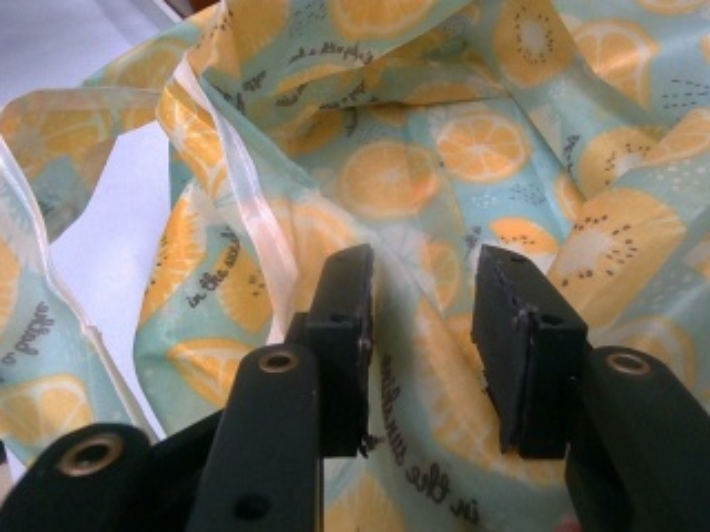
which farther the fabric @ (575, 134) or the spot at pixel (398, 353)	the fabric @ (575, 134)
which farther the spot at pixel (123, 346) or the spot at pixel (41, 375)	the spot at pixel (123, 346)
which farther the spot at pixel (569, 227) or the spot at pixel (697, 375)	the spot at pixel (569, 227)
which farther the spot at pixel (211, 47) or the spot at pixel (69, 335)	the spot at pixel (211, 47)
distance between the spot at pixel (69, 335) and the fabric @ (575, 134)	198 mm
